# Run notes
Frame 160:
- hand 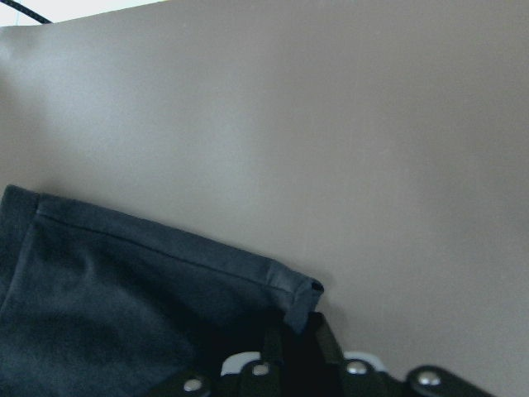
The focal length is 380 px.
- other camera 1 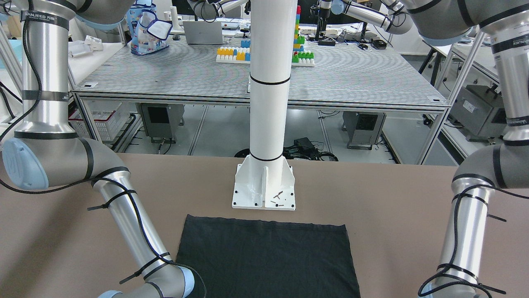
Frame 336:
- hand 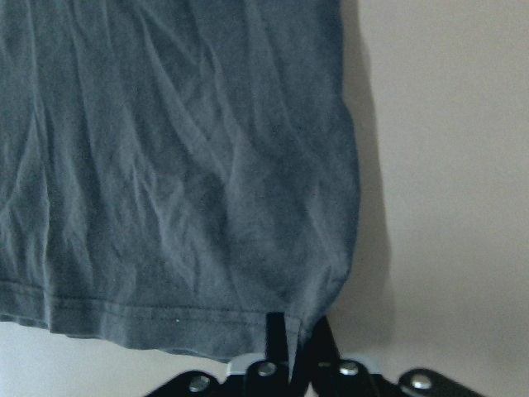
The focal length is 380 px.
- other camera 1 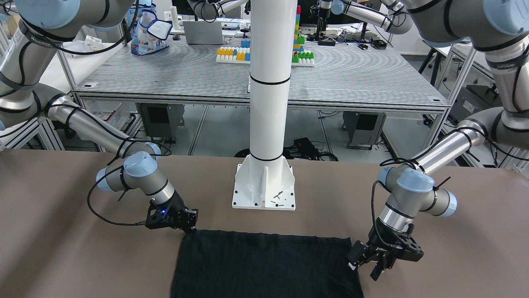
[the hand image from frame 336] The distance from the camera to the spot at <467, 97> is 12 centimetres.
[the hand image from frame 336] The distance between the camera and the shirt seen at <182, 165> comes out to 17 centimetres.
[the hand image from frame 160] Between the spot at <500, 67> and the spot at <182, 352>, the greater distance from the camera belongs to the spot at <500, 67>.
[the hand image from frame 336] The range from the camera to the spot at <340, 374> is 11 centimetres.
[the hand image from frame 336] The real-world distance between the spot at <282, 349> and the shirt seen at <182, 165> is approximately 9 centimetres.
